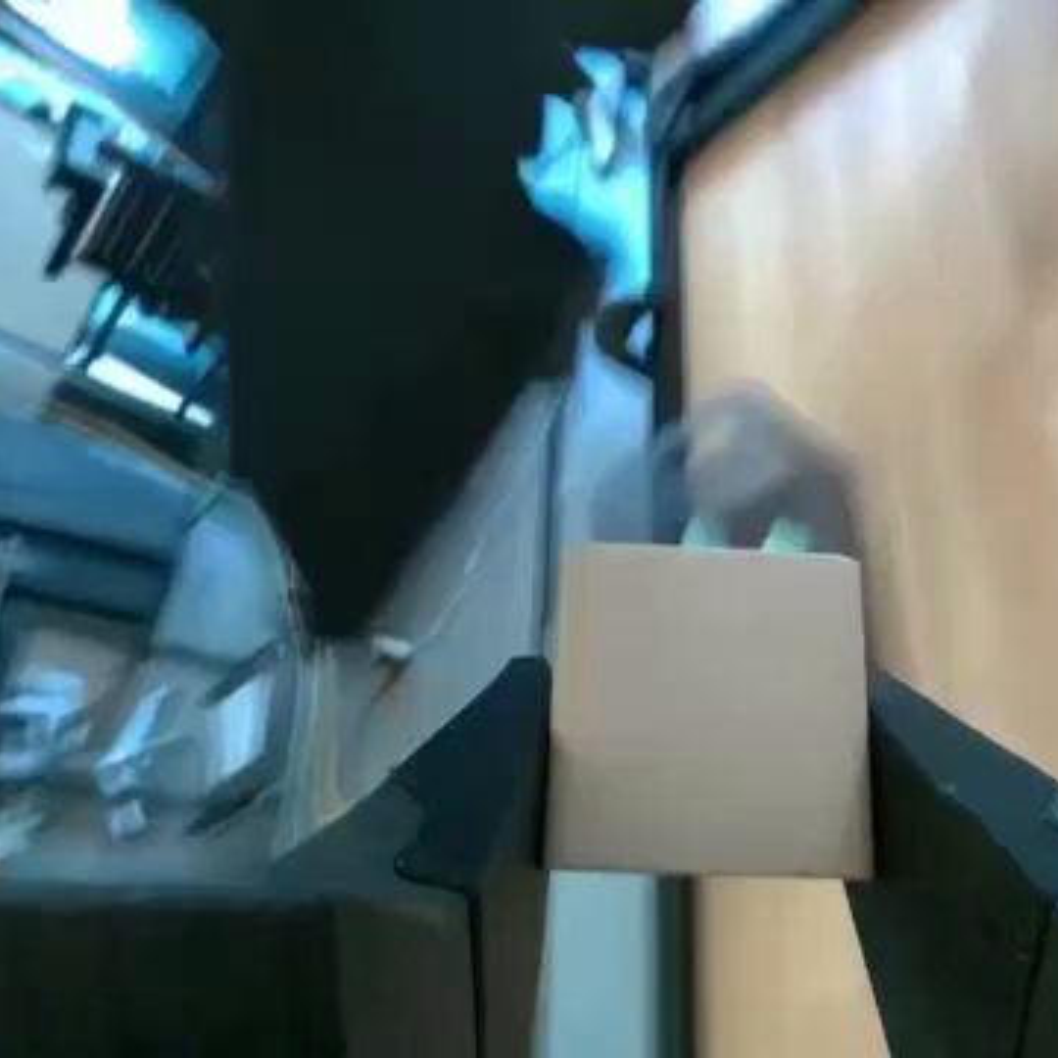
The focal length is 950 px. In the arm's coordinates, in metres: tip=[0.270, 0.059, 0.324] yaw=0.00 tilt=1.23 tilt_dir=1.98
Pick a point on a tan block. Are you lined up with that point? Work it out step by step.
Tan block: pixel (709, 715)
Going straight down, the gripper lands: right of the image
Gap right in the image ~ 0.012 m, ignoring height (the point only appears left of the landing spot because of the viewpoint)
Gap up in the image ~ -0.011 m
Image right, in the arm's axes = (cos(yaw), sin(yaw)) = (cos(0.00), sin(0.00)) = (1.000, 0.000)
Image up, in the arm's axes = (-sin(yaw), cos(yaw)) = (0.000, 1.000)
Move = gap right * image right + gap up * image up = 0.012 * (1.000, 0.000) + (-0.011) * (0.000, 1.000) = (0.012, -0.011) m
Goal = tip + move = (0.270, 0.059) + (0.012, -0.011) = (0.282, 0.048) m
Distance to move = sqrt(0.012**2 + (-0.011)**2) = 0.016 m
Lined up (within 0.02 m)? 0.016 < 0.02, so yes
